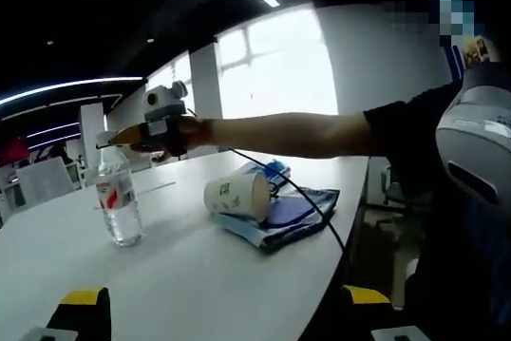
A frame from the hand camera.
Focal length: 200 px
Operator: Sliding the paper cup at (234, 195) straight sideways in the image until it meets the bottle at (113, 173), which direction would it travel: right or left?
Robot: Left
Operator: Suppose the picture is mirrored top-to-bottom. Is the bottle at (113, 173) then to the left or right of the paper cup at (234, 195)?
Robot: Left
